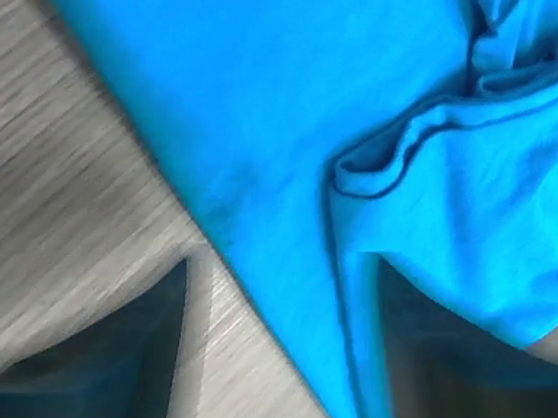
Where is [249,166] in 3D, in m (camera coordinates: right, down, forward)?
(-0.008, -0.012, 0.165)

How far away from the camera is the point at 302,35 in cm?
15.5

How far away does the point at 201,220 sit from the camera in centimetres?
16.5

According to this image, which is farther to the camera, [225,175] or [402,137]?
[402,137]

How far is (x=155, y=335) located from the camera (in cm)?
11.2

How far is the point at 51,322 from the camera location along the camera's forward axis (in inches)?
6.04

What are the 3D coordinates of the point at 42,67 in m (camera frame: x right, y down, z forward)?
(-0.051, -0.030, 0.123)

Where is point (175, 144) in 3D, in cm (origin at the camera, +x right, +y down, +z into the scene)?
(-2.6, -1.7, 14.7)

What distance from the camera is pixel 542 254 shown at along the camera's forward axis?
0.271 m

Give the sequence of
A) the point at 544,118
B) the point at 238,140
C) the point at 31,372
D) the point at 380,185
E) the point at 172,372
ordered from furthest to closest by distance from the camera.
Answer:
the point at 544,118, the point at 380,185, the point at 238,140, the point at 172,372, the point at 31,372

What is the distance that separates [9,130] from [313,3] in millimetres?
83

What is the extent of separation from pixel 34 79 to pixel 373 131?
0.107m

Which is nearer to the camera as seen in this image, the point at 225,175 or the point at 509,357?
the point at 509,357

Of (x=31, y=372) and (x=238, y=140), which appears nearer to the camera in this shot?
(x=31, y=372)

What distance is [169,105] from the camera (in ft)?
0.461

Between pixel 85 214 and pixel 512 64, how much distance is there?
156 millimetres

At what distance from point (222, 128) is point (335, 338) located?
4.47 inches

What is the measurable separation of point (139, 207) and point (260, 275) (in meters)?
0.051

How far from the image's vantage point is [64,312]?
155 millimetres

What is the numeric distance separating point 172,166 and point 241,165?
0.069 ft

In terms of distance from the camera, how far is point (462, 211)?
0.739 ft

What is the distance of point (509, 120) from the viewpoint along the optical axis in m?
0.205

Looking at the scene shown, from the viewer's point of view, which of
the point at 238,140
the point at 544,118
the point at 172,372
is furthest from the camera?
the point at 544,118
